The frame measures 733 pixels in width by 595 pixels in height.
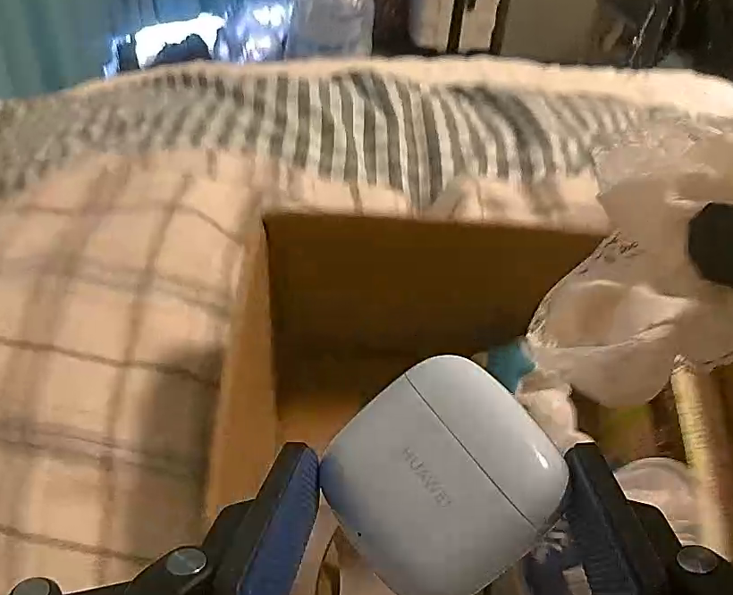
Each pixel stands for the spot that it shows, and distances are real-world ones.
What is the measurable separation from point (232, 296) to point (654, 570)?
0.863ft

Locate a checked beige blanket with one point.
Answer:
[12,384]

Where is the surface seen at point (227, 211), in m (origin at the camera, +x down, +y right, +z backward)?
(-0.052, -0.086, -0.327)

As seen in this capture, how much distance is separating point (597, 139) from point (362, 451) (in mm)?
398

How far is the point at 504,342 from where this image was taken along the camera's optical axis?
0.903 ft

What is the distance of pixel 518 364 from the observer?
0.830 feet

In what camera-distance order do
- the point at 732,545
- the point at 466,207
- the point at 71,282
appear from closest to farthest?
the point at 732,545 < the point at 71,282 < the point at 466,207

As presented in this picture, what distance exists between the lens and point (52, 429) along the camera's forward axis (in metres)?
0.226

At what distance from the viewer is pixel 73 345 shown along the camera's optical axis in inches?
9.86

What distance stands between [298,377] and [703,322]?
198 millimetres

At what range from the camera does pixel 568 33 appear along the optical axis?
5.969 ft

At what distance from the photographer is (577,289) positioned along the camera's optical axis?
0.450 ft

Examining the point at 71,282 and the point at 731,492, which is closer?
the point at 731,492

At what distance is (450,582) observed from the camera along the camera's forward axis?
0.319 feet

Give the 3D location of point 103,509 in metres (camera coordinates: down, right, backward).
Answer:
(0.092, -0.121, -0.213)

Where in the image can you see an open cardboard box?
[244, 384]

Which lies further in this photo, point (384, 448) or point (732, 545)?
point (732, 545)

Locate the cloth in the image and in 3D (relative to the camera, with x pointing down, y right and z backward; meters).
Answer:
(656, 259), at (-0.010, 0.073, -0.126)

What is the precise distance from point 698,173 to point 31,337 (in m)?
0.294

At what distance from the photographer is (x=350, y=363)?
28.2 centimetres
